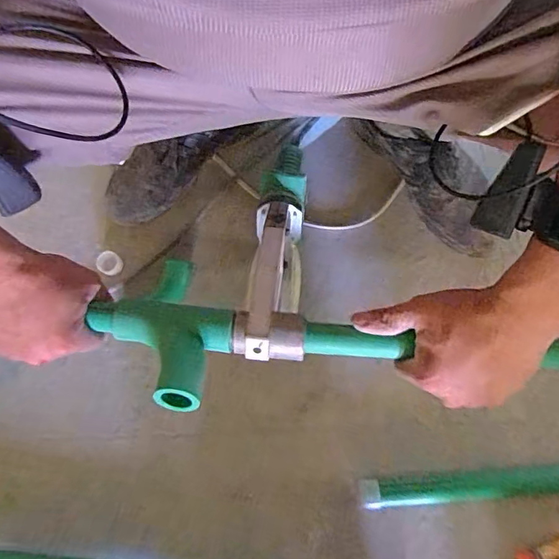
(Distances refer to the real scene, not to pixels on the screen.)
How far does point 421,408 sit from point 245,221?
0.316 m

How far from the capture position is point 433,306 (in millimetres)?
367

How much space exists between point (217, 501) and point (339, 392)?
0.593 feet

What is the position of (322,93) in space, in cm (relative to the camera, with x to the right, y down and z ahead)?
(3.4, -14.9, 36.0)

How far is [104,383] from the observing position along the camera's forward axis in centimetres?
61.6

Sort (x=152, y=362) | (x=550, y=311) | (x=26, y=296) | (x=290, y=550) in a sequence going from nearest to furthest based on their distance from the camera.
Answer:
(x=550, y=311) → (x=26, y=296) → (x=290, y=550) → (x=152, y=362)

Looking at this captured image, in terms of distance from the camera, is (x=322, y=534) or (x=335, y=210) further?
(x=335, y=210)

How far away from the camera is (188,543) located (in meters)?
0.550

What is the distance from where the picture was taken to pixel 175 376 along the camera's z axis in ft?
1.239

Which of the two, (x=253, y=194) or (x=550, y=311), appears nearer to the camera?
(x=550, y=311)

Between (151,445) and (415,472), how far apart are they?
11.91 inches

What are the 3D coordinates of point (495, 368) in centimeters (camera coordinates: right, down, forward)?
(15.8, 6.2, 35.5)

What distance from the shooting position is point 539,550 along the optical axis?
541 mm

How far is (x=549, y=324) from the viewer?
0.330 meters

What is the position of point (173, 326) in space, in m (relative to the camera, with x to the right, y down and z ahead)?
(-0.085, 0.034, 0.394)

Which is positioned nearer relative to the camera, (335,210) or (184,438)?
(184,438)

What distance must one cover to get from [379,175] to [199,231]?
0.832 feet

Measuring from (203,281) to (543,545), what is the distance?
0.471 meters

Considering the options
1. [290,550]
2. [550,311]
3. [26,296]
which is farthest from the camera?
[290,550]

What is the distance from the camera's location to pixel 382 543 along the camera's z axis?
557 millimetres

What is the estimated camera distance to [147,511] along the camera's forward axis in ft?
1.832

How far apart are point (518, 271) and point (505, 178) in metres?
0.068

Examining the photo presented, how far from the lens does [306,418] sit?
1.954 ft
